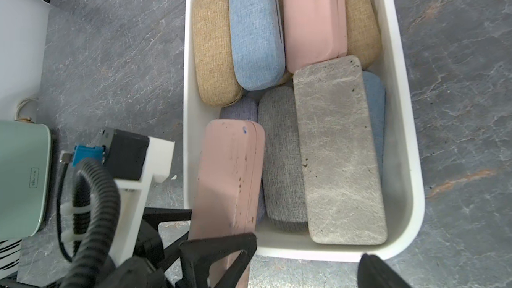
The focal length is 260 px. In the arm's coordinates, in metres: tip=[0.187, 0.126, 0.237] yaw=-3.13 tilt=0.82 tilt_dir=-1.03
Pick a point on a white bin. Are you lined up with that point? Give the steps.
White bin: at (403, 193)
Going straight down, the gripper lands at: (336, 221)
Gap right in the picture ≈ 0.054 m
Gap up in the picture ≈ 0.023 m
Picture right, in the arm's axes = (cos(yaw), sin(yaw)) = (cos(-3.13), sin(-3.13)) = (-1.000, -0.012)
Picture up, in the arm's axes = (-sin(yaw), cos(yaw)) = (0.012, -1.000)
Move = gap right · picture right + gap up · picture up = 0.054 · (-1.000, -0.012) + 0.023 · (0.012, -1.000) = (-0.054, -0.024) m
New position = tip + move = (0.187, 0.126) + (-0.054, -0.024) = (0.133, 0.102) m
Distance to move = √((-0.054)² + (-0.024)²) = 0.059 m
Lined up (within 0.02 m)? 0.059 ≥ 0.02, so no
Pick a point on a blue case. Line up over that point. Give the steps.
Blue case: at (258, 44)
Going straight down, the gripper lands at: (336, 221)
Gap right in the picture ≈ -0.073 m
Gap up in the picture ≈ 0.173 m
Picture right, in the arm's axes = (cos(yaw), sin(yaw)) = (cos(-3.13), sin(-3.13)) = (-1.000, -0.012)
Picture up, in the arm's axes = (-sin(yaw), cos(yaw)) = (0.012, -1.000)
Move = gap right · picture right + gap up · picture up = -0.073 · (-1.000, -0.012) + 0.173 · (0.012, -1.000) = (0.075, -0.172) m
New position = tip + move = (0.187, 0.126) + (0.075, -0.172) = (0.262, -0.046) m
Distance to move = √(0.075² + (-0.172)²) = 0.188 m
Lined up before moving (within 0.02 m)? 0.188 ≥ 0.02, so no
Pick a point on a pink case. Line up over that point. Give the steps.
Pink case: at (314, 6)
Going straight down, the gripper lands at: (336, 221)
Gap right in the picture ≈ -0.010 m
Gap up in the picture ≈ 0.201 m
Picture right, in the arm's axes = (cos(yaw), sin(yaw)) = (cos(-3.13), sin(-3.13)) = (-1.000, -0.012)
Picture up, in the arm's axes = (-sin(yaw), cos(yaw)) = (0.012, -1.000)
Move = gap right · picture right + gap up · picture up = -0.010 · (-1.000, -0.012) + 0.201 · (0.012, -1.000) = (0.012, -0.201) m
New position = tip + move = (0.187, 0.126) + (0.012, -0.201) = (0.199, -0.075) m
Distance to move = √(0.012² + (-0.201)²) = 0.201 m
Lined up before moving (within 0.02 m)? 0.201 ≥ 0.02, so no
